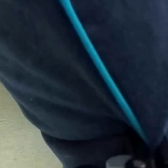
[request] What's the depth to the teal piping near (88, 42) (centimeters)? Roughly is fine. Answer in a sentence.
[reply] Along the camera's viewing axis, the teal piping near (88, 42) is 14 centimeters out.
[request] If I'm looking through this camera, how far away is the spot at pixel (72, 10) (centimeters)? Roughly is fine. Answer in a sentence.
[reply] The camera is separated from the spot at pixel (72, 10) by 14 centimeters.
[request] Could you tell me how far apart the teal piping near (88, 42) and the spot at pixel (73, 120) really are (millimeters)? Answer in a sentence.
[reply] The distance separating the teal piping near (88, 42) and the spot at pixel (73, 120) is roughly 37 millimeters.
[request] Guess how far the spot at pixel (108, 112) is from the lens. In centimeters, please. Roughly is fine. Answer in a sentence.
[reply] From the viewpoint of this photo, the spot at pixel (108, 112) is 15 centimeters away.
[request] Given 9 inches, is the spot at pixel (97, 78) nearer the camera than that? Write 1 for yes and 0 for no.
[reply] 1
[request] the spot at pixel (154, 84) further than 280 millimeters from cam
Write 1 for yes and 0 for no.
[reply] 0
